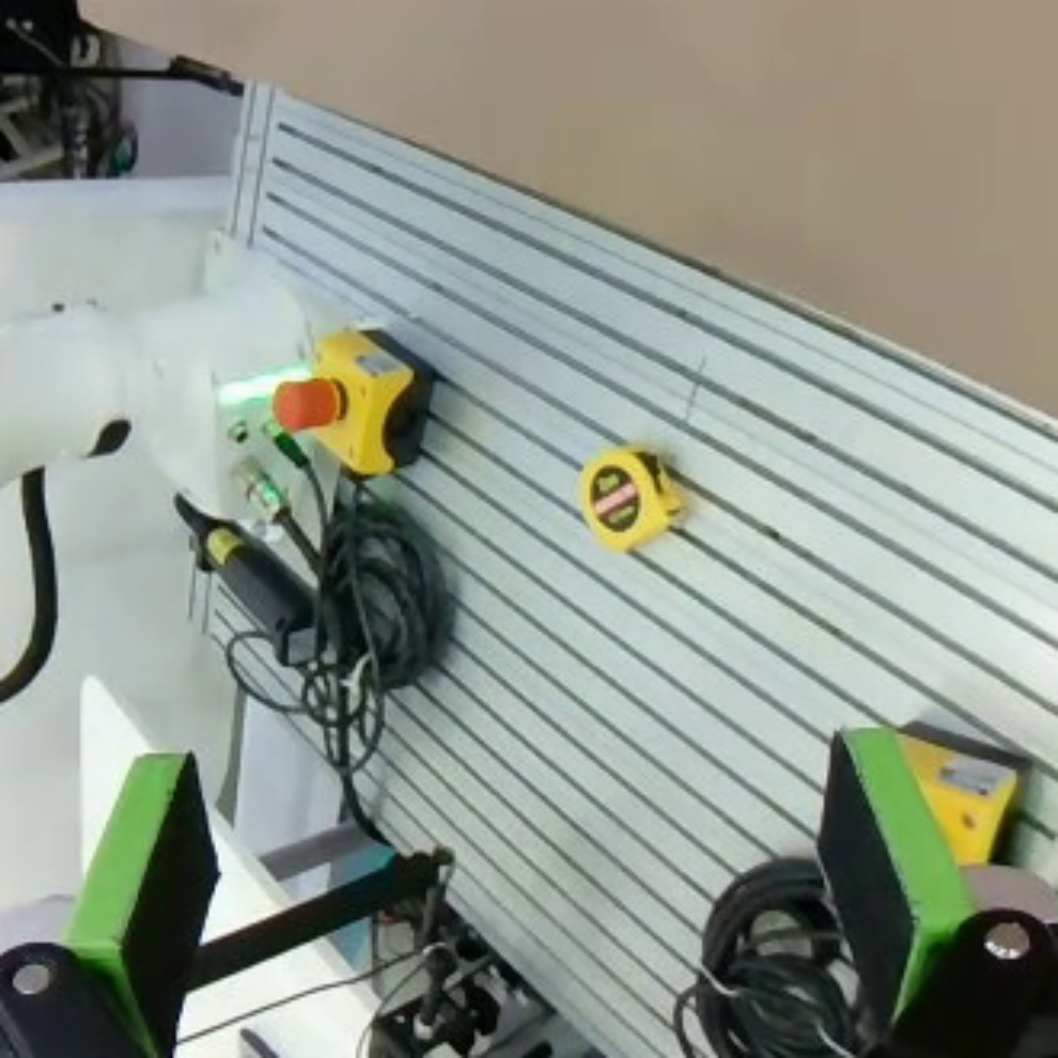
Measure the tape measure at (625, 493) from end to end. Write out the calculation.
Physical size ≈ 6.0 cm
Endpoints: (602, 451), (652, 540)
Apparent size = sqrt((652 - 602)^2 + (540 - 451)^2) = 102 px
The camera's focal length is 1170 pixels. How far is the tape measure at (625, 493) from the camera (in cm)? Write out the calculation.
Depth = focal length * physical size / apparent size = 1170 * 6.0 / 102 = 68.8 cm
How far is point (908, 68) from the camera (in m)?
0.39
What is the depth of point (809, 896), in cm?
60.4
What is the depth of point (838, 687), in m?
0.61
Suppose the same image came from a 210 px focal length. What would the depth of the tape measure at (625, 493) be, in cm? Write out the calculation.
Depth = focal length * physical size / apparent size = 210 * 6.0 / 102 = 12.4 cm
